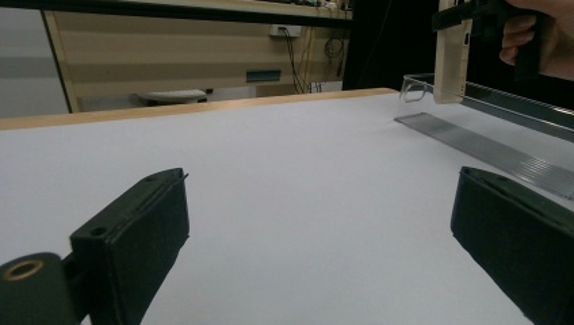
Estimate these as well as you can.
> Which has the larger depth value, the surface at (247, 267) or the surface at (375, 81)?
the surface at (375, 81)
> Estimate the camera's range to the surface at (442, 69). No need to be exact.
0.42 m
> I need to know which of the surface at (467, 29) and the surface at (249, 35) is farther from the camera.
the surface at (249, 35)
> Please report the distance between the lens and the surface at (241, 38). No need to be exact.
1.47 m
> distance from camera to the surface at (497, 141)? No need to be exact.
0.38 m
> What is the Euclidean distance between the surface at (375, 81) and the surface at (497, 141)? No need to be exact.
1.25 m
